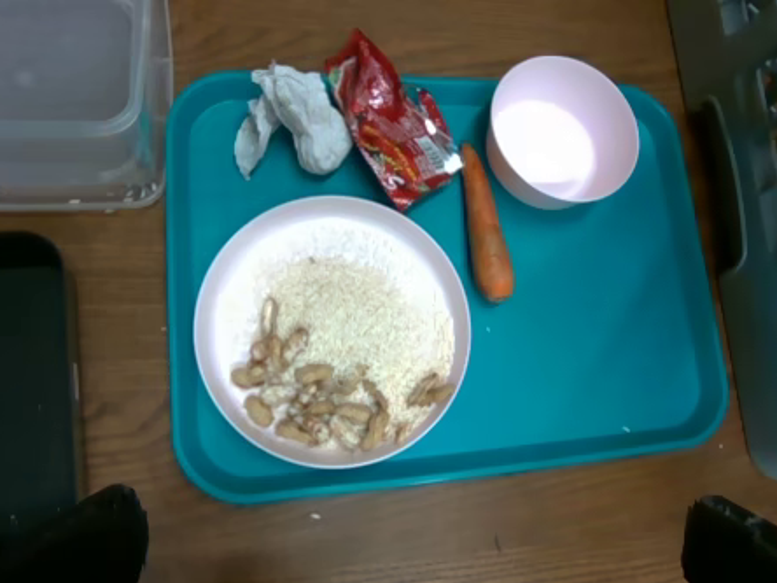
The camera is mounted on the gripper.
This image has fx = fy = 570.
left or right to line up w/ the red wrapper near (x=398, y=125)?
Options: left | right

left

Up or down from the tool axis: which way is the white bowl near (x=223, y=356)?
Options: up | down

down

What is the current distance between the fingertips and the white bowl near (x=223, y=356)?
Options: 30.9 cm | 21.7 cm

30.9 cm

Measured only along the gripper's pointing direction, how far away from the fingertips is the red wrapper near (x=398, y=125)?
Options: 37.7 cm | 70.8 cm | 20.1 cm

37.7 cm

